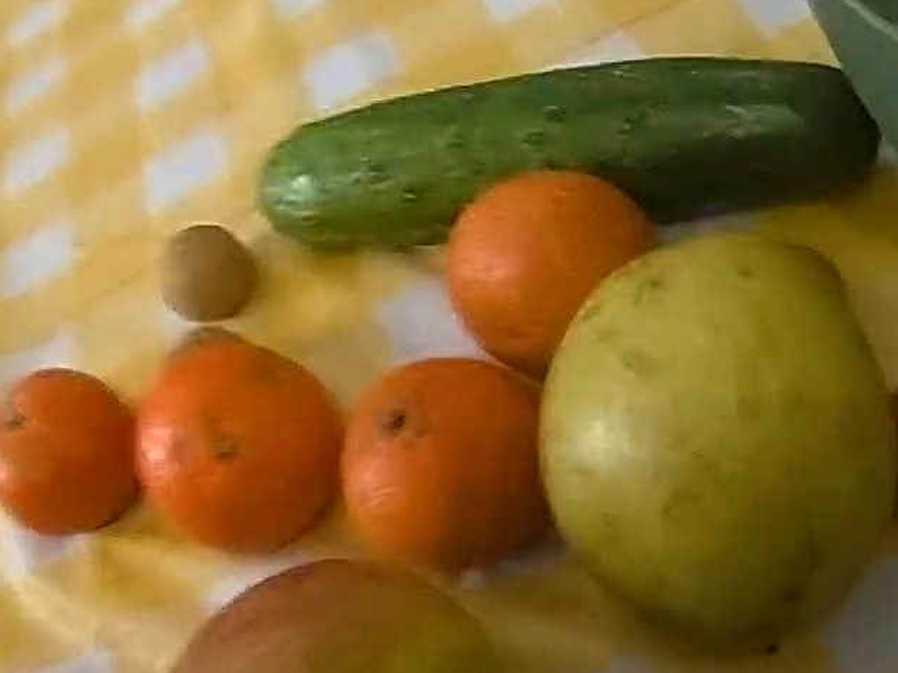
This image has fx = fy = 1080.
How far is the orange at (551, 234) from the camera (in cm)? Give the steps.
True span ~ 4.1 cm
Edges: (469, 331), (599, 180)
Apparent span = sqrt((599 - 469)**2 + (331 - 180)**2) = 199 px
Depth = focal length * true span / apparent span = 1080 * 4.1 / 199 = 22.3 cm
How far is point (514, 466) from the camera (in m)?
0.204
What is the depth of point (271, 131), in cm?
32.4
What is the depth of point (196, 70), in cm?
36.4
